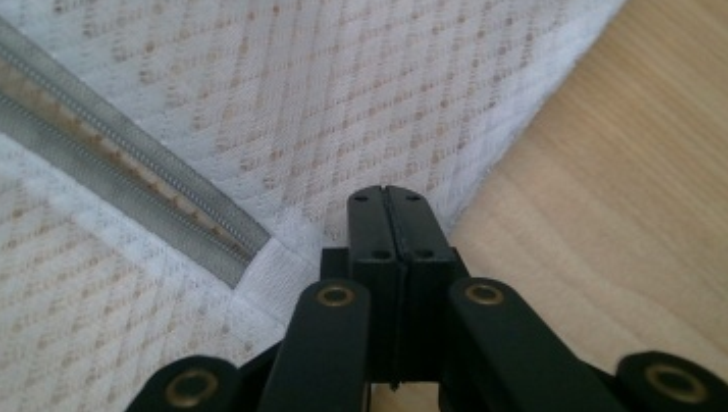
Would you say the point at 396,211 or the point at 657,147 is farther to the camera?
the point at 657,147

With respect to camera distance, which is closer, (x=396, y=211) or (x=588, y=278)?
(x=396, y=211)

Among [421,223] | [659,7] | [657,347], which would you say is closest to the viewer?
[421,223]

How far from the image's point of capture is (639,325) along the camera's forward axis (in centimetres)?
11.8

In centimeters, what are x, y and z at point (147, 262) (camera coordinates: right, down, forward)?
(-4.5, 1.2, 9.0)

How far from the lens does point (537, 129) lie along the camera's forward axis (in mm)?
129

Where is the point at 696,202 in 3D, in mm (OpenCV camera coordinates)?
(94, -1, 128)

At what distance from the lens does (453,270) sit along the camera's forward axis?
0.246ft

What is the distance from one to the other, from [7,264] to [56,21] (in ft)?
0.211

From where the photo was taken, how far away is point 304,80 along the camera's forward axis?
0.124m

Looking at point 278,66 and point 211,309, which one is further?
point 278,66

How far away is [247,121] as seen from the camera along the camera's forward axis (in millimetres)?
108

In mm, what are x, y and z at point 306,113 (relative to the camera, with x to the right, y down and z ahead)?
(-16, -26, 122)

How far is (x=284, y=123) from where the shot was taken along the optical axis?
0.374ft

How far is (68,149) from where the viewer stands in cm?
9.4

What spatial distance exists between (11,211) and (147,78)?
0.041 m

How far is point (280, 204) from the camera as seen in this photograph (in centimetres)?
9.7

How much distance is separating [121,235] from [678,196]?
0.145 metres

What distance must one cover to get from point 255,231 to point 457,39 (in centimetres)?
8.4

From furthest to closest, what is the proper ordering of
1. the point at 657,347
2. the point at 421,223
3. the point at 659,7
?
the point at 659,7, the point at 657,347, the point at 421,223

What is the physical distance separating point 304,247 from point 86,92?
2.36 inches

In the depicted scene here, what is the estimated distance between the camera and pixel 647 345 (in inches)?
4.59

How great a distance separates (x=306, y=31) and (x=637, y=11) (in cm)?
10.6
